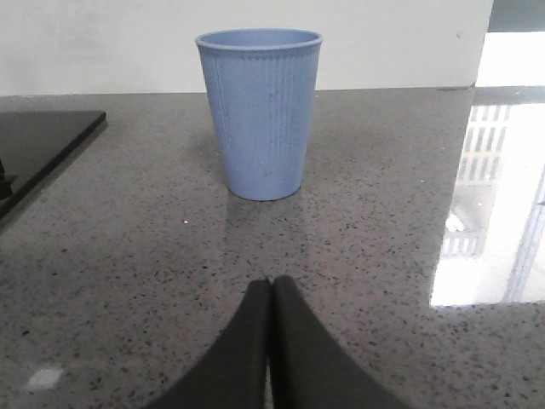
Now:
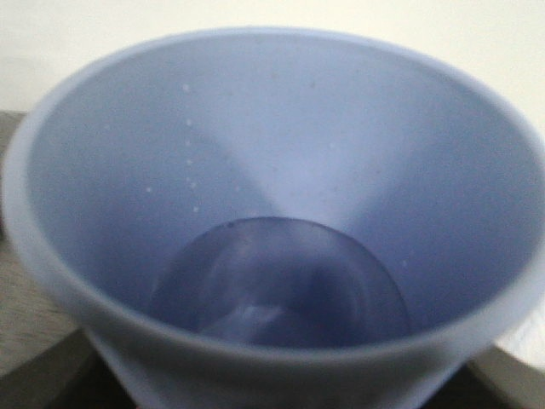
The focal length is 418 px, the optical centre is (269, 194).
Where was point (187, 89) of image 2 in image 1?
out of view
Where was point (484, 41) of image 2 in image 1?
[385, 14]
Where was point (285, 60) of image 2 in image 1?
out of view
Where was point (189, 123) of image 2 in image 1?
out of view
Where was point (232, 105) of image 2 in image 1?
out of view
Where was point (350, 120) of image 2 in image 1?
out of view
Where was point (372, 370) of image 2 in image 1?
on the gripper
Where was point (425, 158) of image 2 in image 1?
out of view
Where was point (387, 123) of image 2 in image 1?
out of view
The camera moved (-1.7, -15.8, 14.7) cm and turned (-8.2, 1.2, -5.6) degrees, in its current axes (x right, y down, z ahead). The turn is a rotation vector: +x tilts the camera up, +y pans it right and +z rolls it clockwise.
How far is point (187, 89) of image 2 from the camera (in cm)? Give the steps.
In image 1: out of view, so can't triangulate
Depth by eye: about 9.1 cm
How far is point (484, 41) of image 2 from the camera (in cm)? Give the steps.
In image 1: (385, 14)
Lens distortion: small
Corrected for the turn = (385, 14) rotated by (8.2, -1.2, 5.6) degrees = (405, -48)
Disparity in y = -48 - 41 = -89 px
Pixels from centre = -48 - 194 = -242 px
Depth = (focal length * move down - pixels from centre * move ahead) / disparity = (418 * (-15.8) - (-242) * 14.7) / (-89) = (-6604.4 - (-3557.4)) / (-89) = -3047 / (-89) = 34.2 cm
